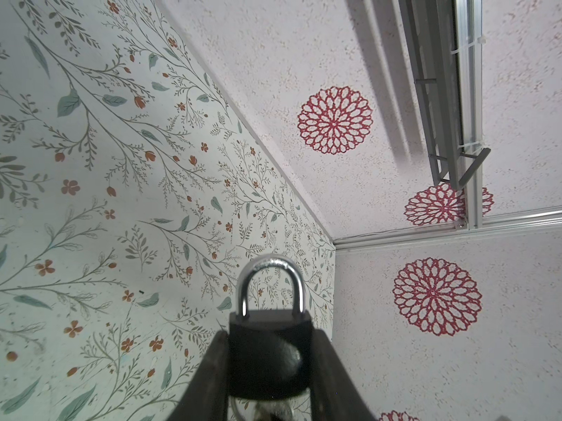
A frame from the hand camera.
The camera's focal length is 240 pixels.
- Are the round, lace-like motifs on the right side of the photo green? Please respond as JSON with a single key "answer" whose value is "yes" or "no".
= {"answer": "no"}
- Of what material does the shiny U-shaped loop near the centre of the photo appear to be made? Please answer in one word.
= Metal
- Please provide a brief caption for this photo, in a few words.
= Padlock held by a gripper
- Relative to the spot at pixel <82, 162>, how far back does the silver shackle at <271, 282> sit? Measure in cm.
= 25
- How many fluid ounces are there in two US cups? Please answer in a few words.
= 16 US fluid ounces
